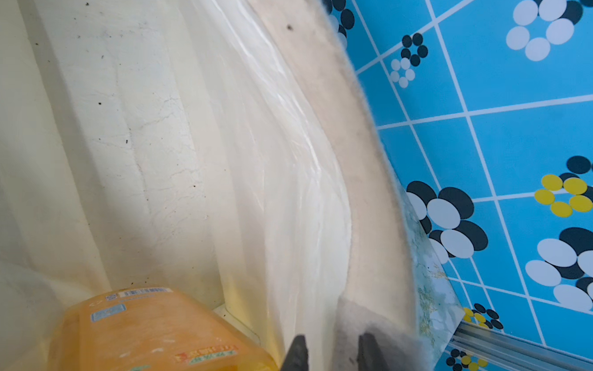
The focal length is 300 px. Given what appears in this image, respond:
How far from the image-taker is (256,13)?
0.233 ft

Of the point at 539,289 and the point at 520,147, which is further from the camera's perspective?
the point at 539,289

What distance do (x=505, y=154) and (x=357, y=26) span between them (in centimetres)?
25.1

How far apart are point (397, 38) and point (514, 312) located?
44.7cm

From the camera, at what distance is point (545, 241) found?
36.4 centimetres

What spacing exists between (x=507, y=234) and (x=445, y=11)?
29.5 cm

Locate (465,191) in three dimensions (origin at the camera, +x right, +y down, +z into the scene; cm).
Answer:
(25.0, 0.8, 41.7)

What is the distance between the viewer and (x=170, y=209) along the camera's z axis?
1.066ft

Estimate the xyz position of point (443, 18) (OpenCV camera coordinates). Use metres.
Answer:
(0.168, -0.177, 0.324)

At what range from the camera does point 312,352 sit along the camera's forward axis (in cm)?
10.7

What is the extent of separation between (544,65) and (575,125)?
0.067 m

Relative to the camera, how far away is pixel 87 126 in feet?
0.962

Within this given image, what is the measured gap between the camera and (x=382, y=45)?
0.395 metres

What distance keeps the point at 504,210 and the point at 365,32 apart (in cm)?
30.0

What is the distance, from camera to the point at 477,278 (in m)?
0.485

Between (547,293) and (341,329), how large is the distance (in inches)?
18.74

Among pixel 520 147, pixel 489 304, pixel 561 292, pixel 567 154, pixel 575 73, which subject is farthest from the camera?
pixel 489 304

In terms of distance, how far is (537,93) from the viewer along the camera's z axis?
29.1cm

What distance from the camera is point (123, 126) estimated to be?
30.4 cm

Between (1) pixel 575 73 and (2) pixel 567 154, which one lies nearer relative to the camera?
(1) pixel 575 73

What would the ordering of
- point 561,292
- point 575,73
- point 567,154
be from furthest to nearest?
1. point 561,292
2. point 567,154
3. point 575,73

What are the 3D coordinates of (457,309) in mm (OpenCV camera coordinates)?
(309, 220, 544)
